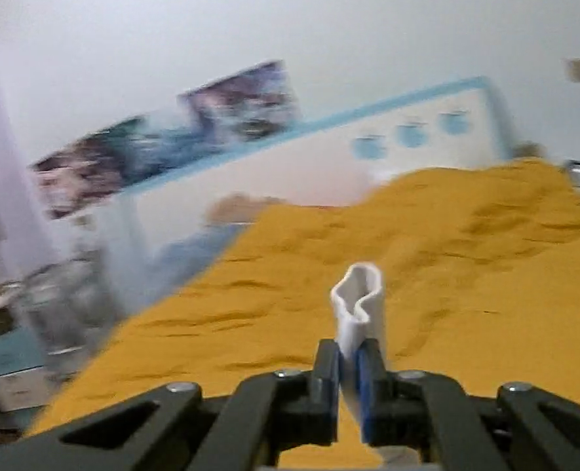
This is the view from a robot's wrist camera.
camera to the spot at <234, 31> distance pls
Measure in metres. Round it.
~1.7 m.
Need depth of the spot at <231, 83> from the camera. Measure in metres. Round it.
~1.8 m.
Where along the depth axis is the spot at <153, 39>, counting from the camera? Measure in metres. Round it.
~1.8 m.
